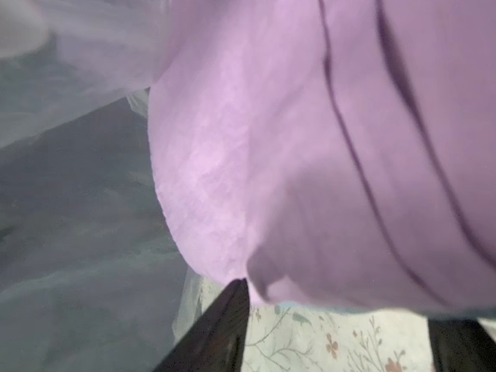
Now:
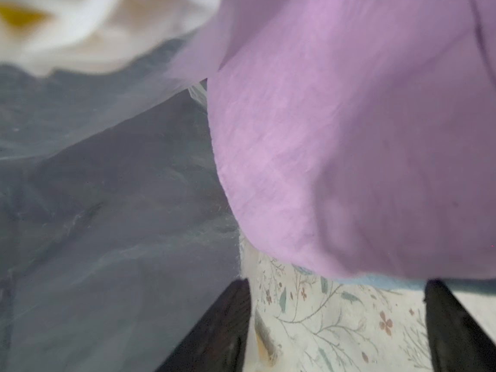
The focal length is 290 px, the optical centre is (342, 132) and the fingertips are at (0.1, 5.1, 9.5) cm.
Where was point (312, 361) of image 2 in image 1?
out of view
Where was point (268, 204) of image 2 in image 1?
[199, 225]
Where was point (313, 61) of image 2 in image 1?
[228, 78]
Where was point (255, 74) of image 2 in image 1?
[183, 89]
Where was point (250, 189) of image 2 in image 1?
[183, 209]
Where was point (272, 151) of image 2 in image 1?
[198, 170]
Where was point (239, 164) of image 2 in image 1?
[173, 183]
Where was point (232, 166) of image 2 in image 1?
[167, 184]
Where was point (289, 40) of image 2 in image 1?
[209, 56]
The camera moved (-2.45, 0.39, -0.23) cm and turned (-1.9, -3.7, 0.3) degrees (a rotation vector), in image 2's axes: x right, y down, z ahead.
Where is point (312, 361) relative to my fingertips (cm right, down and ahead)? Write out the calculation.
In image 1: out of view, so can't triangulate
Estimated depth: about 28.9 cm
Right of the camera: about -3.0 cm
Down from the camera: about 21.2 cm
Offset = (right, down, depth) - fingertips = (-3.0, 21.2, 28.9) - (0.1, 5.1, 9.5) = (-3.1, 16.1, 19.4) cm
Between the fingers? no
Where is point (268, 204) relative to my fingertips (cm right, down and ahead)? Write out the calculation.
In image 1: (199, 225)
Lens distortion: small
Corrected for the turn = (199, 225) rotated by (1.9, 3.7, -0.3) degrees = (223, 213)
Shift in x = 223 - 268 = -45 px
Pixels from centre = 223 - 342 = -119 px
Depth = (focal length * move right - pixels from centre * move ahead) / shift = (290 * (-2.45) - (-119) * (-0.23)) / (-45) = (-710.5 - 27.37) / (-45) = -737.87 / (-45) = 16.4 cm
Right of the camera: about -4.2 cm
Down from the camera: about 3.8 cm
Offset = (right, down, depth) - fingertips = (-4.2, 3.8, 16.4) - (0.1, 5.1, 9.5) = (-4.3, -1.3, 6.9) cm
Between the fingers? no
